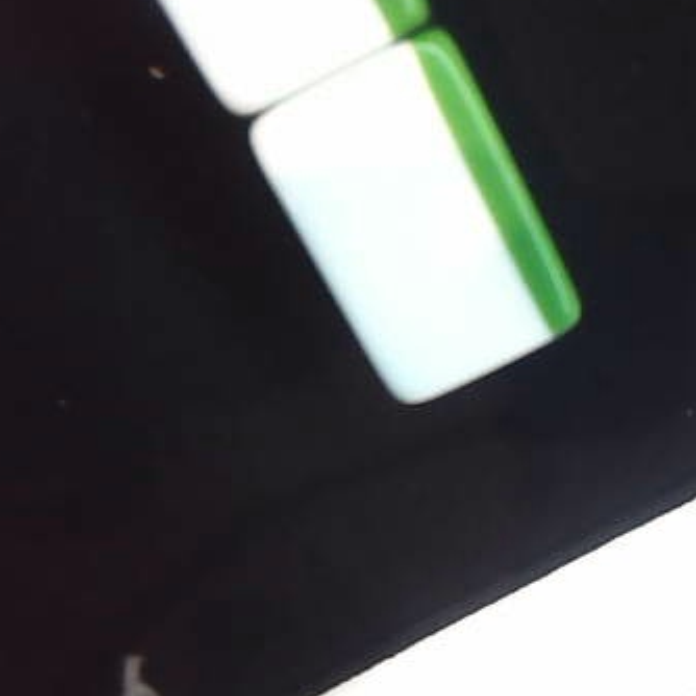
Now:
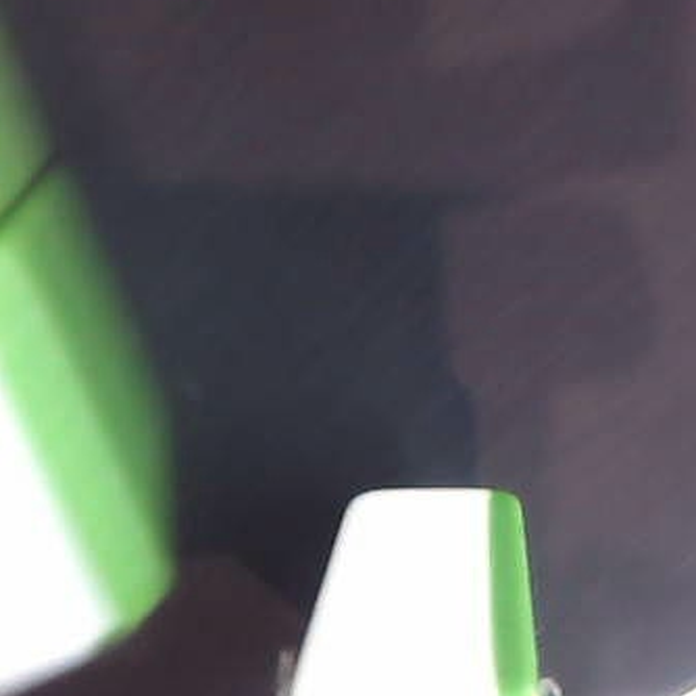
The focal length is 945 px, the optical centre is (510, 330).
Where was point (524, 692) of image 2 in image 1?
moved
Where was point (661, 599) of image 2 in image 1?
out of view
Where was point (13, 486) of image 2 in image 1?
out of view
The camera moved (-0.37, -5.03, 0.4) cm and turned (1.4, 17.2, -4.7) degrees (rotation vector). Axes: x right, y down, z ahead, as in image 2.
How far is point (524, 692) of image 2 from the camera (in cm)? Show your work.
Match in image 1: it moved, so can't triangulate
Estimated depth ≈ 8.2 cm
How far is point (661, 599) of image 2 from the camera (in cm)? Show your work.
Match in image 1: out of view, so can't triangulate
Estimated depth ≈ 15.0 cm
